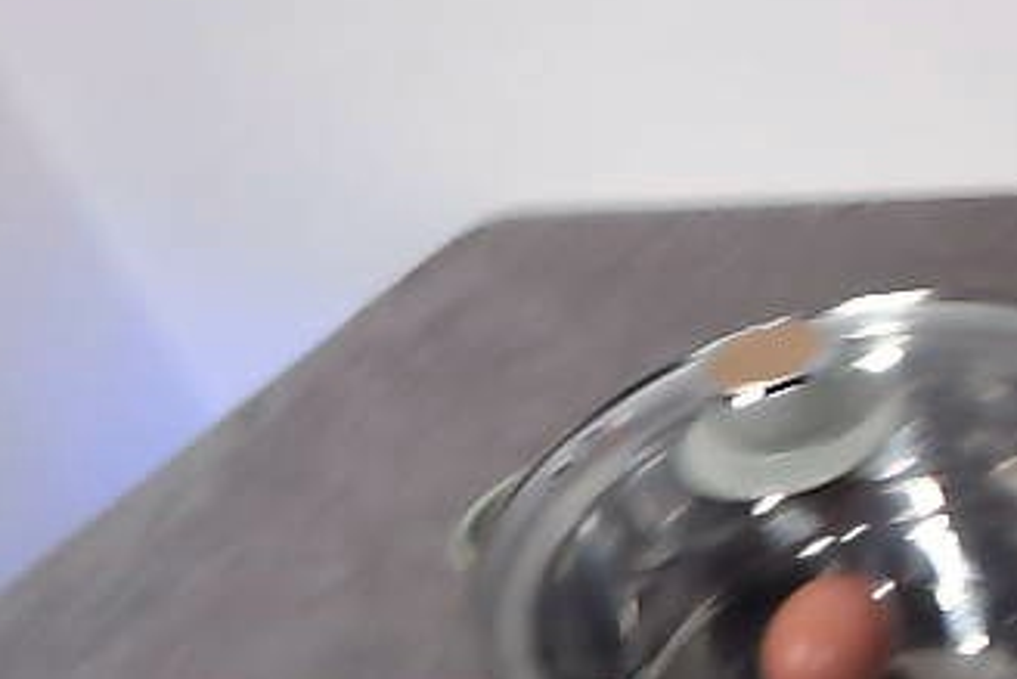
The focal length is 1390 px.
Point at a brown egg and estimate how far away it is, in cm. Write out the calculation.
Position in the image: (829, 637)
Edges: (761, 647), (891, 647)
Span in the image = 891 - 761 = 130 px
Physical span ≈ 4.4 cm
Distance = focal length · physical span / span in the image = 1390 · 4.4 / 130 = 47.0 cm
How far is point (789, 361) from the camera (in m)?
0.42
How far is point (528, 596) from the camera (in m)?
0.49
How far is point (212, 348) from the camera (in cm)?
157.9
